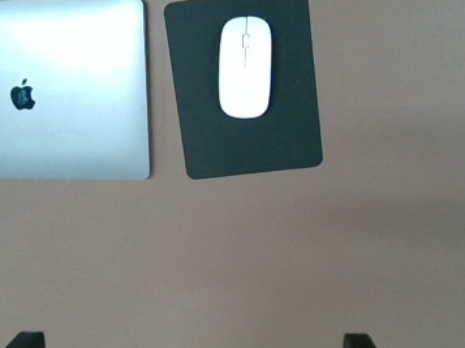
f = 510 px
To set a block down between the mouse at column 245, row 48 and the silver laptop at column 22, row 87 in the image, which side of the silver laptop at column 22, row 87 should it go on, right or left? Right
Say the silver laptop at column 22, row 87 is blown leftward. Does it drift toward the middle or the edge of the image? The edge
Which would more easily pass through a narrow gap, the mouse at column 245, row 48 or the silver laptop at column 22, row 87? The mouse
